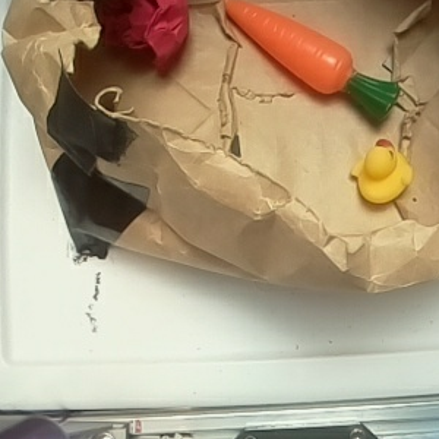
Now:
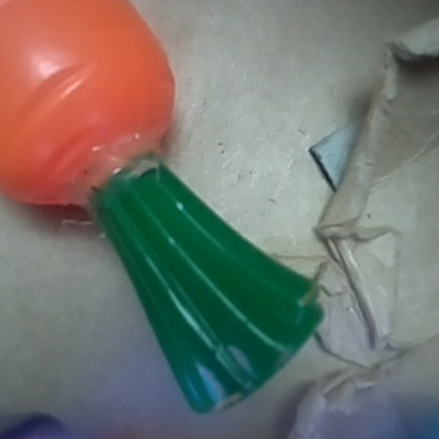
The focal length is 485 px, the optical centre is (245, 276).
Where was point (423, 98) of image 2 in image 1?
[407, 42]
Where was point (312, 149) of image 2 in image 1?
[383, 65]
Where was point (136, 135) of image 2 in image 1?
[349, 69]
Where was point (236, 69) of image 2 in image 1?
[358, 53]
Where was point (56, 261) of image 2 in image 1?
[331, 111]
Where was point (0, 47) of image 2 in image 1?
[321, 60]
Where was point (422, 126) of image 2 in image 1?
[409, 49]
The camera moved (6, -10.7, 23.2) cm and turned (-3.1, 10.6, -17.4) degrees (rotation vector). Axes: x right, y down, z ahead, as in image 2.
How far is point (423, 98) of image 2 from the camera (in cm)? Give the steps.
Match in image 1: (407, 42)
Lens distortion: too large to triangulate
Depth ≈ 7.7 cm
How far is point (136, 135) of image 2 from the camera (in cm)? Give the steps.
Match in image 1: (349, 69)
Lens distortion: small
Corrected for the turn = (349, 69) rotated by (3.1, -10.6, 17.4) degrees = (320, 72)
Disparity in x = 320 − 136 = 184 px
Pixels from centre = 320 − 245 = 75 px
Depth = (focal length × move right − pixels from centre × move ahead) / disparity = (485 × 6 − 75 × 23.2) / 184 = (2910 − 1740) / 184 = 1170 / 184 = 6.4 cm
